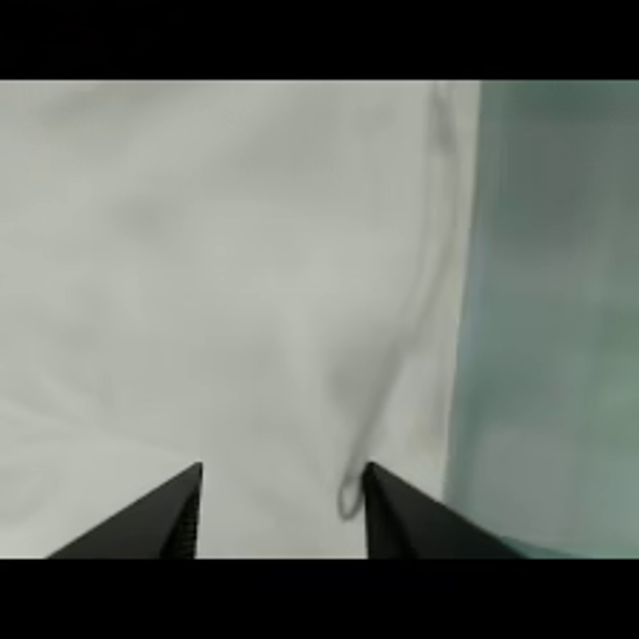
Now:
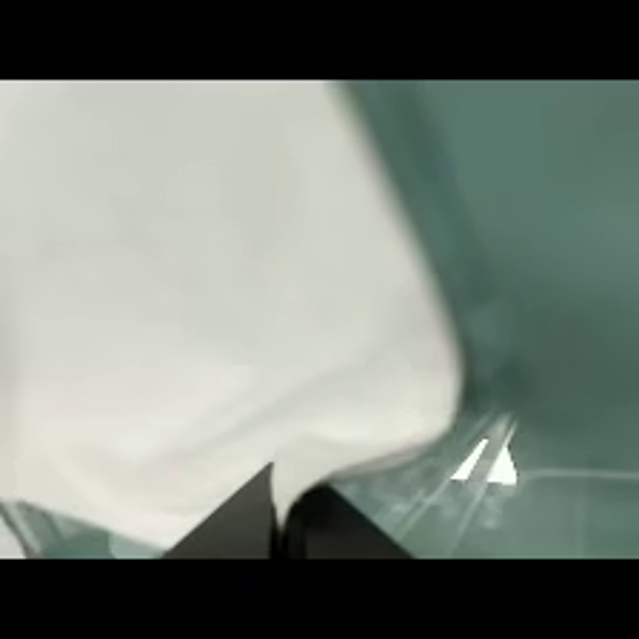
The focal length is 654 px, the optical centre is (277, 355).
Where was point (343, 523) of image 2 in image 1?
on the gripper
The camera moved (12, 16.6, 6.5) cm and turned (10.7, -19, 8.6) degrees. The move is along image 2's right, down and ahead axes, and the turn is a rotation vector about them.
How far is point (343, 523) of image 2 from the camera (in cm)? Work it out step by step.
In image 1: it moves with the camera, so can't triangulate
Depth ≈ 14.8 cm
